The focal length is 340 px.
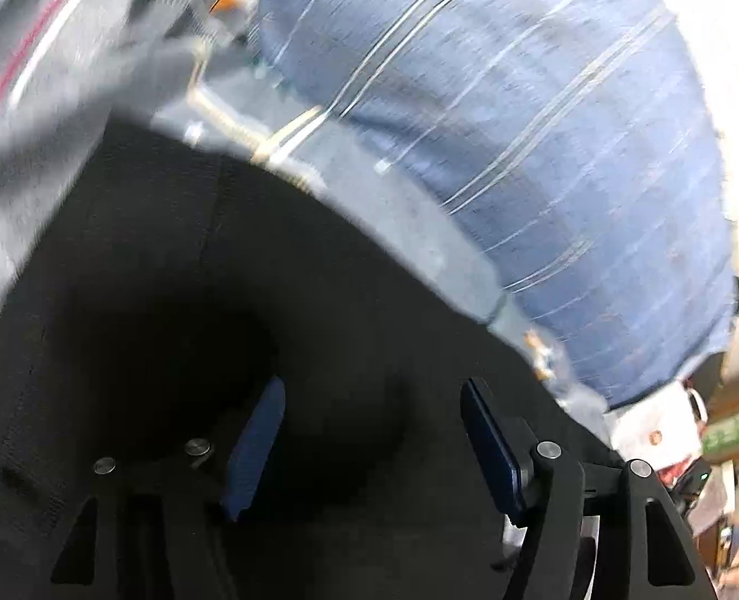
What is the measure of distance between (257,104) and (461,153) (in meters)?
0.19

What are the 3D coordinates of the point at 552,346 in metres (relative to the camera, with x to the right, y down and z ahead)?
(0.252, 0.065, 0.415)

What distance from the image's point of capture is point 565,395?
1.197 ft

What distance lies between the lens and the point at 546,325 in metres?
0.45

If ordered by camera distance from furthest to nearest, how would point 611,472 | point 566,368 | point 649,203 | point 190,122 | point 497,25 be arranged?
point 566,368, point 649,203, point 497,25, point 190,122, point 611,472

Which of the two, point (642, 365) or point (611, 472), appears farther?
point (642, 365)

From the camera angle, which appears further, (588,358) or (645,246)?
(588,358)

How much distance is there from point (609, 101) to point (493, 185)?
0.581 ft

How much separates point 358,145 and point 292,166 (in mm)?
100

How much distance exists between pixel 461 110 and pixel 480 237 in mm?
146

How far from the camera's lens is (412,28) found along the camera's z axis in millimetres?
218

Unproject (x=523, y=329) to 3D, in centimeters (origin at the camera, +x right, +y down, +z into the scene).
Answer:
(17.2, 3.3, 35.0)

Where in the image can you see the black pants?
(167, 294)

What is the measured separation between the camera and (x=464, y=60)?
236 millimetres

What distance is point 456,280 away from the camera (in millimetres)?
267

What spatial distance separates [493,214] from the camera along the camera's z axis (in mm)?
340

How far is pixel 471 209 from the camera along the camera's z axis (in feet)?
1.11

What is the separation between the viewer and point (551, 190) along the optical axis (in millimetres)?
313
